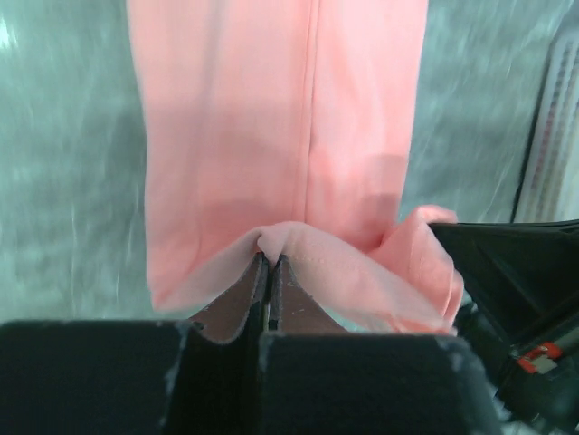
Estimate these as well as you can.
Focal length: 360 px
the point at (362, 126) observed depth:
26.9 cm
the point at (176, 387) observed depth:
3.6 cm
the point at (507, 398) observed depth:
35.7 cm
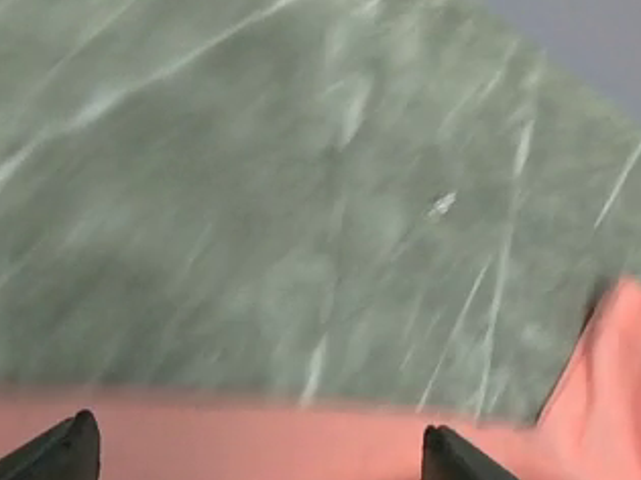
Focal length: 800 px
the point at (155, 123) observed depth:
28.5 cm
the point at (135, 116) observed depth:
28.1 cm
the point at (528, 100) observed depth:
39.2 cm
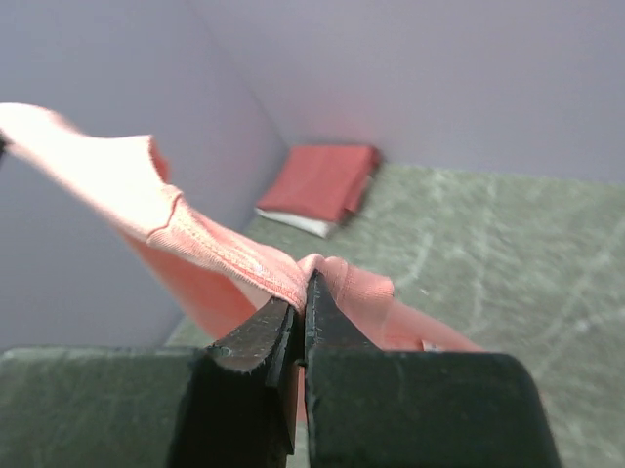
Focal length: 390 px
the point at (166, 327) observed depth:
92.7 cm
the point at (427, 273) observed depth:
69.6 cm
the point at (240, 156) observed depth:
100.4 cm
